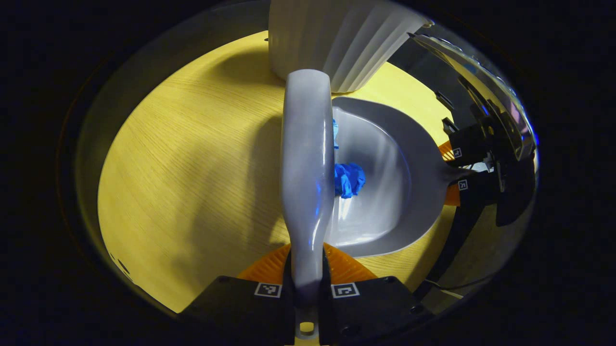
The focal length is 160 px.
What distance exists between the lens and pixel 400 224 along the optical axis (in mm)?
180

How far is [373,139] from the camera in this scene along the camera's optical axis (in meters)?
0.205

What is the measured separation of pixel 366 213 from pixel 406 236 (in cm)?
6.5

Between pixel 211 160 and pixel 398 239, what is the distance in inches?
10.19

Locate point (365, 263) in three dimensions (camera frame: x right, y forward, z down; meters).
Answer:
(0.073, 0.170, 0.133)

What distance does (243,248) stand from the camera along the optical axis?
154 millimetres

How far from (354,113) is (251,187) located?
0.180 metres

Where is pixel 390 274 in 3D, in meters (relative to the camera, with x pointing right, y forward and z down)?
(0.121, 0.170, 0.172)

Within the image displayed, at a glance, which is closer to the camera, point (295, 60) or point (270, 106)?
point (295, 60)

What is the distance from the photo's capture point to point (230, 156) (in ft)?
0.573

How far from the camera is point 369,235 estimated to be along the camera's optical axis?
17.5 cm

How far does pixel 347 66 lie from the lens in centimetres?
14.6

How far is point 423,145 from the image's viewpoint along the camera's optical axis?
0.579ft

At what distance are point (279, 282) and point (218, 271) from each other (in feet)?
0.457

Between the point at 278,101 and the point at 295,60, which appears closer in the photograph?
the point at 295,60

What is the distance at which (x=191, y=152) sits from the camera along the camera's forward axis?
0.535ft

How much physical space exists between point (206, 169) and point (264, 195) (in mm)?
86

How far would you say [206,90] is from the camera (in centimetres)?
18.5

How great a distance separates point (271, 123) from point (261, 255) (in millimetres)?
192

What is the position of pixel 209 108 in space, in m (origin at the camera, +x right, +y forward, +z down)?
(-0.158, 0.180, -0.118)
